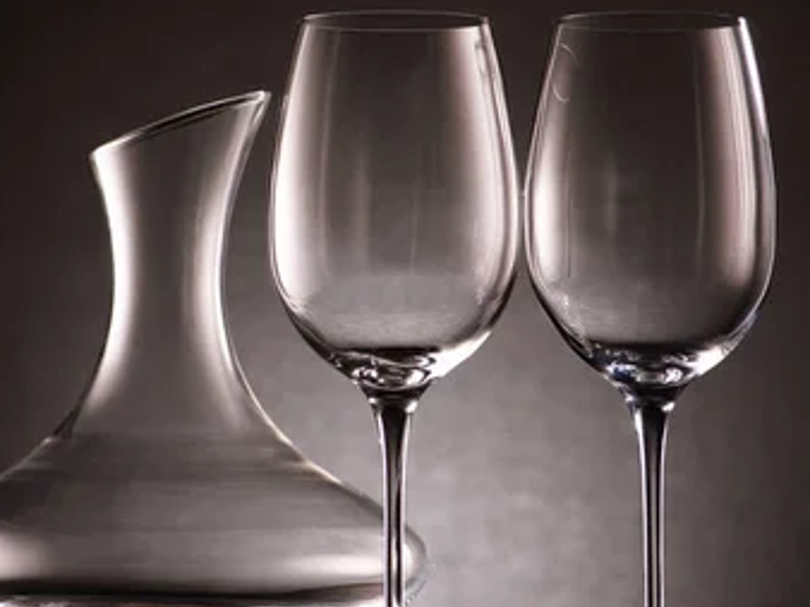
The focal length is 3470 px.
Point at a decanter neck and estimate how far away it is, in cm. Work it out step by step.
Pixel: (171, 274)
Opposite edges: (156, 430), (190, 111)
Size in the image = √((190 − 156)² + (430 − 111)²) = 321 px
Physical size ≈ 12.0 cm
Distance from the camera = focal length × physical size / size in the image = 3470 × 12.0 / 321 = 129.7 cm
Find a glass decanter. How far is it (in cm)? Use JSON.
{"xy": [164, 466], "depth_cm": 126.2}
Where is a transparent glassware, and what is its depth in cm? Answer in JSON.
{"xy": [650, 248], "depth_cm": 118.5}
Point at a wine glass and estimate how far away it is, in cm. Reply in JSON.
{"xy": [396, 243], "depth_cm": 119.2}
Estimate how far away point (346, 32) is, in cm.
121.7
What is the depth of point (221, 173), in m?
1.301
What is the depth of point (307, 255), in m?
1.199
